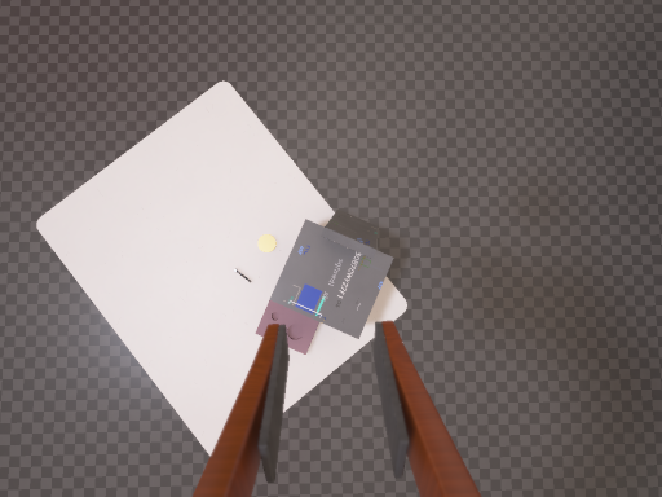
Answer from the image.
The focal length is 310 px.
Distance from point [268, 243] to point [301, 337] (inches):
4.9 inches
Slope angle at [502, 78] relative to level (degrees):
0°
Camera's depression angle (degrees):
86°
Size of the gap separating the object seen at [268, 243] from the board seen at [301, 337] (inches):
2.2 inches
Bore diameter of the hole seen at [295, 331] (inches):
0.8 inches
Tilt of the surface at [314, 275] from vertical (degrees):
90°
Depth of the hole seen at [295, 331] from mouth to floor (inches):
0.2 inches
